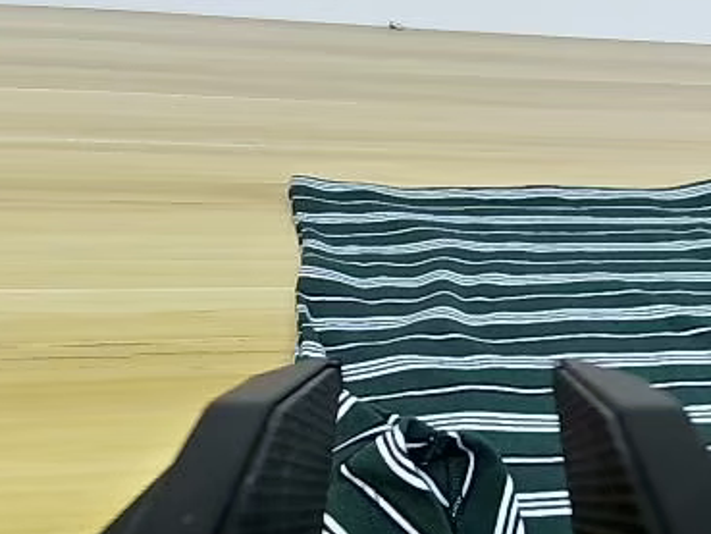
Query: Who's farther from the camera here, the spot at pixel (411, 149) or the spot at pixel (532, 434)?
Result: The spot at pixel (411, 149).
Query: Who's farther from the camera here, the spot at pixel (517, 187) or the spot at pixel (436, 307)?
Result: The spot at pixel (517, 187).
Query: Who's farther from the camera here, the spot at pixel (259, 166) or the spot at pixel (195, 245)?
Result: The spot at pixel (259, 166).
Query: What distance is there between the spot at pixel (259, 166) and the spot at pixel (51, 288), in cm?
Result: 16.0 cm.
